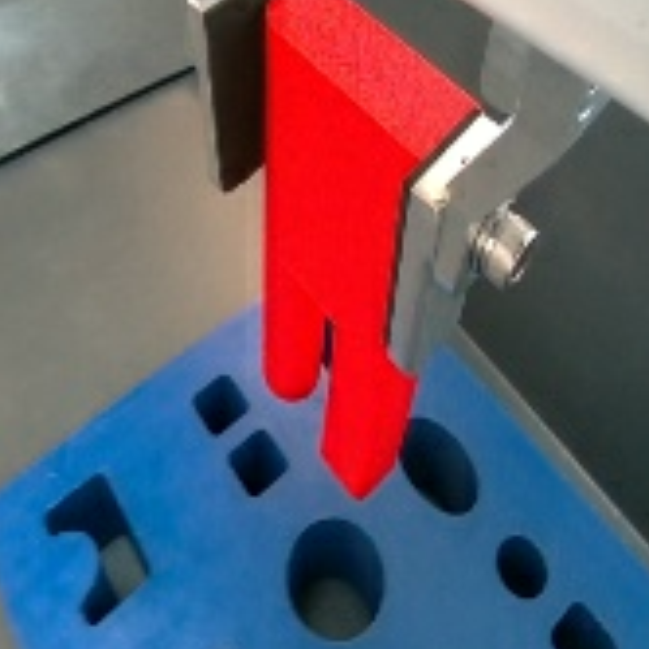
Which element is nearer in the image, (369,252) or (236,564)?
(369,252)

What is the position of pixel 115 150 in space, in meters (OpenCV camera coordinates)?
(-0.167, -0.104, 0.482)

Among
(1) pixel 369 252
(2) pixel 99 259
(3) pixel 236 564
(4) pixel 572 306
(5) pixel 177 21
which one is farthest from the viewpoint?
(5) pixel 177 21

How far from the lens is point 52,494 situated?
0.908 ft

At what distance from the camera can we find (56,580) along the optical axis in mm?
256

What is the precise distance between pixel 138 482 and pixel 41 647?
0.07 meters

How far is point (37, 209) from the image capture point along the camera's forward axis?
1.461ft

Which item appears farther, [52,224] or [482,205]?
[52,224]

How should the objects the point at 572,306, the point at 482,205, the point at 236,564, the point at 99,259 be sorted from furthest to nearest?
1. the point at 99,259
2. the point at 572,306
3. the point at 236,564
4. the point at 482,205

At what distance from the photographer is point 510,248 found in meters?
0.11

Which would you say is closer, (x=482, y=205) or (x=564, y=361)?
(x=482, y=205)

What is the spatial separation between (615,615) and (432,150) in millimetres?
214

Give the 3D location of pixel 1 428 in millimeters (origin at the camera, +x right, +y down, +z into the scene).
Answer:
(-191, 46, 351)

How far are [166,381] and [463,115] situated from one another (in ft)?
0.74

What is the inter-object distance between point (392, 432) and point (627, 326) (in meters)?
0.20

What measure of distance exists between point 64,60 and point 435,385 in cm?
36.7

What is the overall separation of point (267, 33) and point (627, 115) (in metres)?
0.23

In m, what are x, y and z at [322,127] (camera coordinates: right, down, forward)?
(-0.001, -0.032, 0.132)

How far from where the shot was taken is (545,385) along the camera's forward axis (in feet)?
1.19

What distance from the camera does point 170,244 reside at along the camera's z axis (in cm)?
43.1

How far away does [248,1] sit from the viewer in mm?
135

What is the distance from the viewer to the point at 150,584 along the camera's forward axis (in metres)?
0.26

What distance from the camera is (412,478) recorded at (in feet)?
1.11
